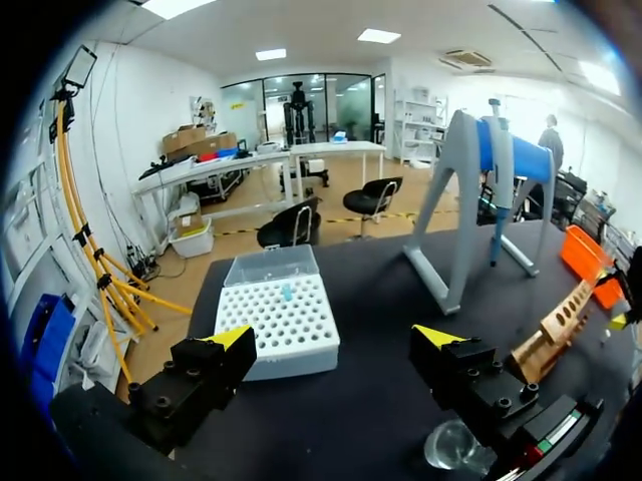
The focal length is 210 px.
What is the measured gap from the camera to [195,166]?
4.616ft

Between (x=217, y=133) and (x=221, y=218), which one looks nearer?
(x=221, y=218)

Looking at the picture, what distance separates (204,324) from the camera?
0.271 m

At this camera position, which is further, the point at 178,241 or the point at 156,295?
the point at 178,241

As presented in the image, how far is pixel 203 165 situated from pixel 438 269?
69.68 inches

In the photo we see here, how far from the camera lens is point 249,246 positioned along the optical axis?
1798 millimetres

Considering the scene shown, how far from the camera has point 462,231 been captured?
9.08 inches

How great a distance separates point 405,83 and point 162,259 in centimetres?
521.6

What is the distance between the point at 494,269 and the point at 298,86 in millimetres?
3159

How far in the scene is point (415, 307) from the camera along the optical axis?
0.296 metres

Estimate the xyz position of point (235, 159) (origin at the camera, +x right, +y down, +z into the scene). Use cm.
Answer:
(-76.4, -72.4, 145.4)

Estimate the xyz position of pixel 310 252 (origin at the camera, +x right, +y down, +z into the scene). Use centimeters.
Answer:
(-3.4, 0.1, 34.2)

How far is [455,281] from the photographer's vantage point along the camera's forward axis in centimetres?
25.6

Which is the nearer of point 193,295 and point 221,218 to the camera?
point 193,295

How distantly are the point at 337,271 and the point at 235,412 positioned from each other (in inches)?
10.73

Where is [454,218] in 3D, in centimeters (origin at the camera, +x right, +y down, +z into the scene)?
(141.2, -37.0, 214.0)

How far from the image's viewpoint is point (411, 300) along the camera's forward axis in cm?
30.8

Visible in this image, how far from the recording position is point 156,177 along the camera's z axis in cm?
128.1

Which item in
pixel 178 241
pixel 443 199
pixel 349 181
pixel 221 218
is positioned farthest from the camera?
pixel 349 181

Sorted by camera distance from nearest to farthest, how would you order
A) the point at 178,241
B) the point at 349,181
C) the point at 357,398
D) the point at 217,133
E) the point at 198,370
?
the point at 198,370
the point at 357,398
the point at 178,241
the point at 349,181
the point at 217,133

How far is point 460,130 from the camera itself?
190 mm

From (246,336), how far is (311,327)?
11.5 cm

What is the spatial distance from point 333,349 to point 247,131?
5.975 metres
